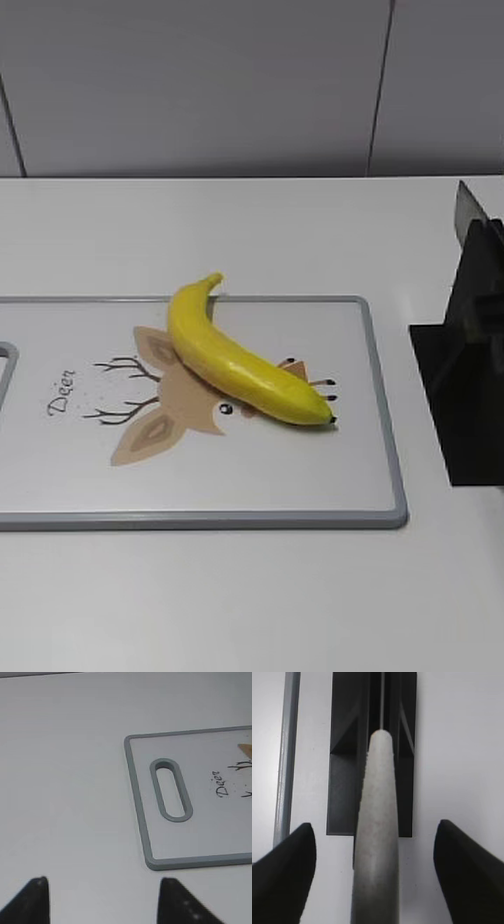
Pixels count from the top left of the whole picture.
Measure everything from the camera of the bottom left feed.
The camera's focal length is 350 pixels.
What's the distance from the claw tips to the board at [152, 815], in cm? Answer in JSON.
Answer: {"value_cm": 31.1}
